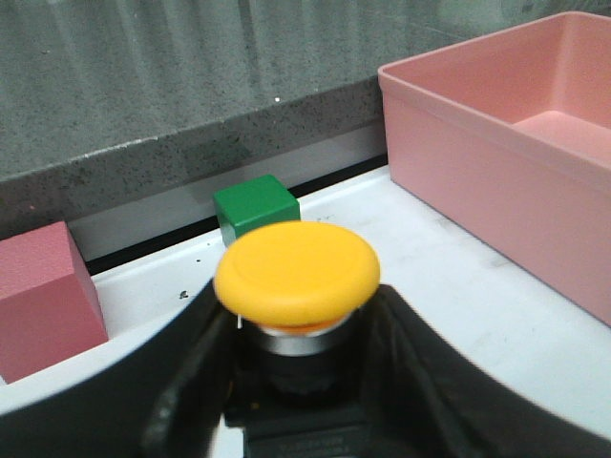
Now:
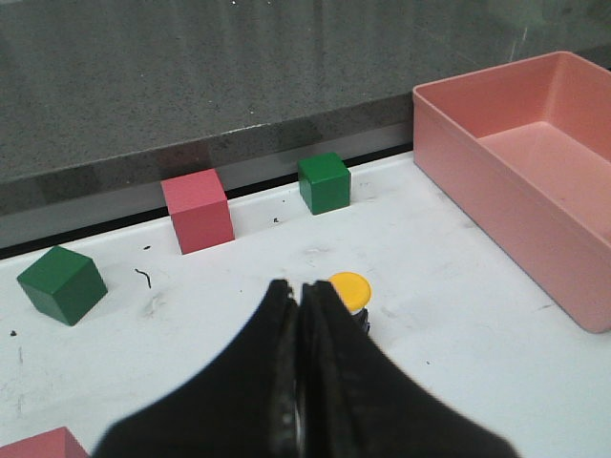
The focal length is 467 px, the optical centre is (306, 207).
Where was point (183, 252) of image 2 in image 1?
[9, 379]
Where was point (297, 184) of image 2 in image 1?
[219, 232]
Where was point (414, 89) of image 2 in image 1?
[381, 70]
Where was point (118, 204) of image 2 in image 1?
out of view
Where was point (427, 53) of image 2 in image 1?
[387, 34]
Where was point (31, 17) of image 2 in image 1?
out of view
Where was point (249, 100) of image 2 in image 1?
[129, 110]
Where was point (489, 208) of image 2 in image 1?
[535, 233]
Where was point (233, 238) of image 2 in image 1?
[105, 338]
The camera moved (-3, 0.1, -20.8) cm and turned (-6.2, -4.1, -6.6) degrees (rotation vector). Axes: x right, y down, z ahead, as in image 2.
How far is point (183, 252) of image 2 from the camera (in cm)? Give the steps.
In image 1: (9, 379)
Lens distortion: small
Without the rotation = (9, 379) rotated by (6.2, 4.1, 6.6) degrees = (48, 287)
Parallax in x = 48 − 183 = -135 px
Pixels from centre = 48 − 306 = -258 px
Depth = (focal length × move right − pixels from centre × move ahead) / parallax = (467 × (-3) − (-258) × (-20.8)) / (-135) = (-1401 − 5366.4) / (-135) = -6767.4 / (-135) = 50.1 cm
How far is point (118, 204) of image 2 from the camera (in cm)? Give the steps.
In image 1: out of view, so can't triangulate
Depth ≈ 53.1 cm
